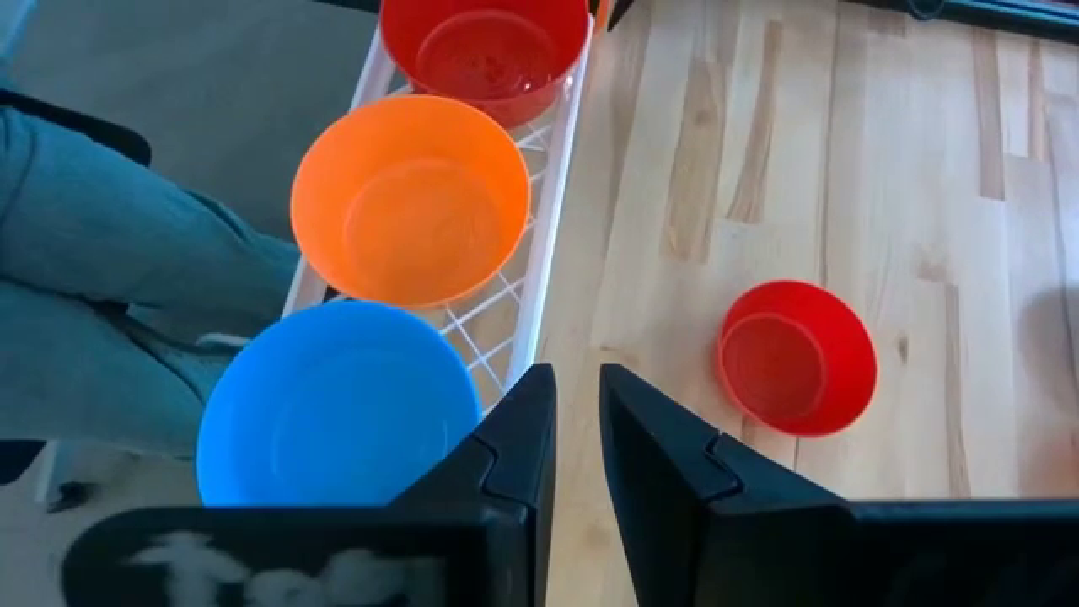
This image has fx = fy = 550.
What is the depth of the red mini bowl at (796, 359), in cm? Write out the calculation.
True span ≈ 11.3 cm
Opposite edges: (765, 423), (830, 294)
Span in pixels = √((830 - 765)² + (423 - 294)²) = 144 px
Depth = focal length × true span / span in pixels = 550 × 11.3 / 144 = 43.2 cm
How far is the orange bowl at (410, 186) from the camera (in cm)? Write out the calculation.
True span ≈ 12.3 cm
Opposite edges: (292, 202), (528, 202)
Span in pixels = 528 - 292 = 236 px
Depth = focal length × true span / span in pixels = 550 × 12.3 / 236 = 28.7 cm
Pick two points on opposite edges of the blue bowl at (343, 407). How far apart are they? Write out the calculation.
True span ≈ 11.5 cm
Opposite edges: (209, 403), (479, 403)
Span in pixels = 479 - 209 = 270 px
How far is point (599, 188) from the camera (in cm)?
49.6
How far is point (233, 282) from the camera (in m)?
0.829
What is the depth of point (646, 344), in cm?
45.2
